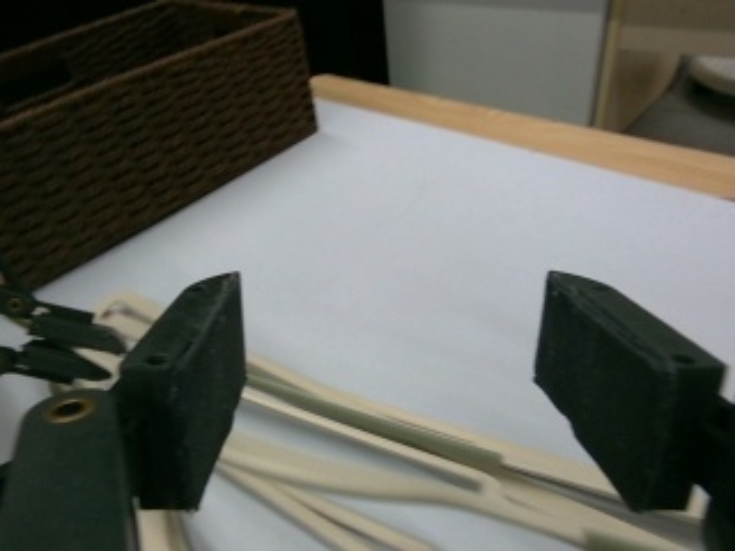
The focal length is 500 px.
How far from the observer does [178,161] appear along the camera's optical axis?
0.427m

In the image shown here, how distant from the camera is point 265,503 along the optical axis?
236 mm

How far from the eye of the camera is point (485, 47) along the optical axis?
1.538 m

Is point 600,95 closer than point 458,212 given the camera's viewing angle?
No

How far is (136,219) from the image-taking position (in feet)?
1.363

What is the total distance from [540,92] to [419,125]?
1.176 m

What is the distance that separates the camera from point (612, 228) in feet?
1.142

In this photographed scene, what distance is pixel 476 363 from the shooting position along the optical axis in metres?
0.280

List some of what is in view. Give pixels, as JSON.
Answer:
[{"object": "hangers", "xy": [384, 425]}]

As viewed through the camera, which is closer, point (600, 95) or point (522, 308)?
point (522, 308)

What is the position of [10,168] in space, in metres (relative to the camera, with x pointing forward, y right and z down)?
(0.342, -0.254, -0.076)

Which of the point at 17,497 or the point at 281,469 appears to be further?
the point at 281,469

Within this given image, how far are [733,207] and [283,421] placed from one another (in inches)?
12.92

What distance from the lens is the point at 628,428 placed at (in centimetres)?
7.8

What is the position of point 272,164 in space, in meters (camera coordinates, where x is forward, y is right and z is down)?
(0.491, -0.095, -0.110)

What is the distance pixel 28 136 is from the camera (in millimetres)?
343

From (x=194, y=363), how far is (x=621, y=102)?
67.30 inches

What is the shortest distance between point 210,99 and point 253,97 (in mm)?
46
